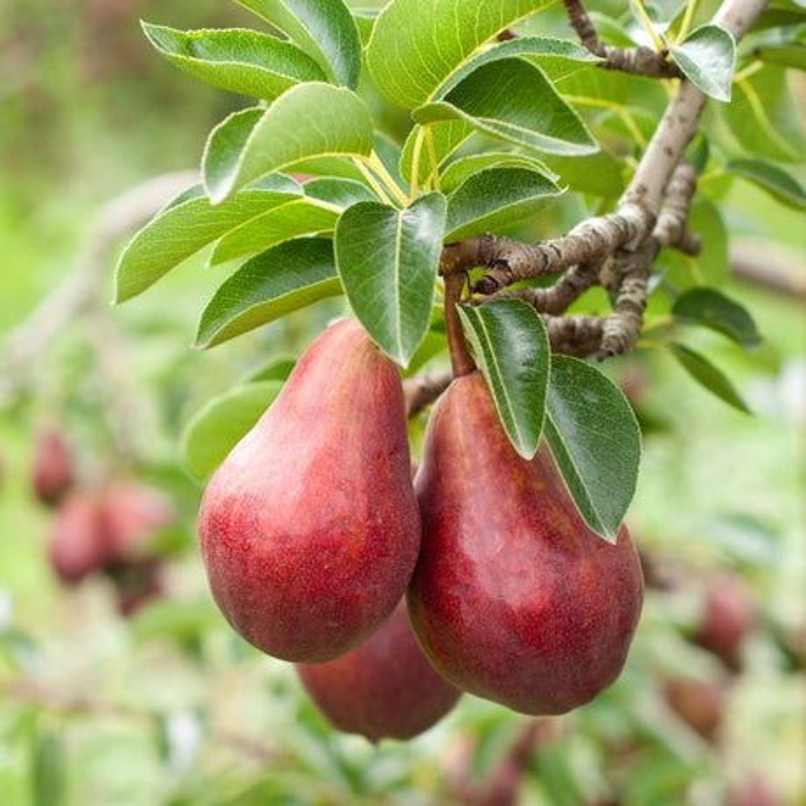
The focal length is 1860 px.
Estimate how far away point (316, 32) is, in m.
0.58
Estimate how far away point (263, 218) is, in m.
0.57
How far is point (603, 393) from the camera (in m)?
0.56
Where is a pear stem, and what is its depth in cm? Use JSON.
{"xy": [456, 326], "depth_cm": 57.6}
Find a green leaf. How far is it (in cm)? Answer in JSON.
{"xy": [191, 232], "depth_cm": 55.8}
